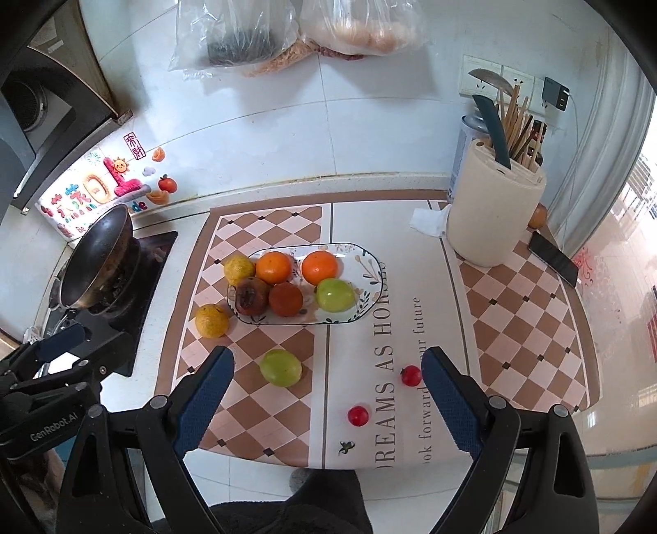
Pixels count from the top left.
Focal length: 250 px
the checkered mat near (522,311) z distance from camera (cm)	37.2
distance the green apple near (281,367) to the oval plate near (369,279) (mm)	209
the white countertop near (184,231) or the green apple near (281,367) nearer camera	green apple
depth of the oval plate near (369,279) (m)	0.437
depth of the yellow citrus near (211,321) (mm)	389
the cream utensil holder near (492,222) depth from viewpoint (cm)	34.6
